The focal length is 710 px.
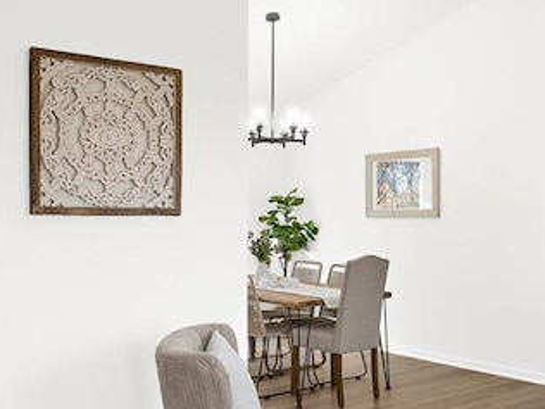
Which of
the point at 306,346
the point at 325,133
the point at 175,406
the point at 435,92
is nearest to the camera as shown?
the point at 175,406

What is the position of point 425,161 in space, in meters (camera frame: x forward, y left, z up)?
(6.29, -1.37, 0.39)

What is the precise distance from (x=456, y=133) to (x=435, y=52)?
2.51 ft

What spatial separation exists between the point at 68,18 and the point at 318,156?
4875 millimetres

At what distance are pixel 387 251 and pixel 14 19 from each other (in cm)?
461

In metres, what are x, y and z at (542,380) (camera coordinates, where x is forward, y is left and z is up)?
(5.26, -2.07, -1.35)

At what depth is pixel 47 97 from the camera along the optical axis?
9.30 feet

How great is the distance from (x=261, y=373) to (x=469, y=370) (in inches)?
68.4

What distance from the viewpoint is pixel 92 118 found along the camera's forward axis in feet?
9.65

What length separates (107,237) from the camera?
3.00 meters

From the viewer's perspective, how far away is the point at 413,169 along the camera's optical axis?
641cm

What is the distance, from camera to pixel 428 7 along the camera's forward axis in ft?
19.3

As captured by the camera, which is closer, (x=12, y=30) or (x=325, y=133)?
(x=12, y=30)

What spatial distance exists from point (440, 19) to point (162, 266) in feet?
13.1

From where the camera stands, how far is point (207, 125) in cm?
327

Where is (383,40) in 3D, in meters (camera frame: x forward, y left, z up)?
(6.41, -1.02, 1.49)

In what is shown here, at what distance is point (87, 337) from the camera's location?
9.64 ft

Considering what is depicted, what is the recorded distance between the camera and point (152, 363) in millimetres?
3105

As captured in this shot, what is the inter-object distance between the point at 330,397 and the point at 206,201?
2.33 meters

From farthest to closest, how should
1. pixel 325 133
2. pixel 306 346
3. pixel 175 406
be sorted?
pixel 325 133 → pixel 306 346 → pixel 175 406

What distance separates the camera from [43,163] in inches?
111

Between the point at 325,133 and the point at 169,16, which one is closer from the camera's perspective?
the point at 169,16

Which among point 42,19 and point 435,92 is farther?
point 435,92
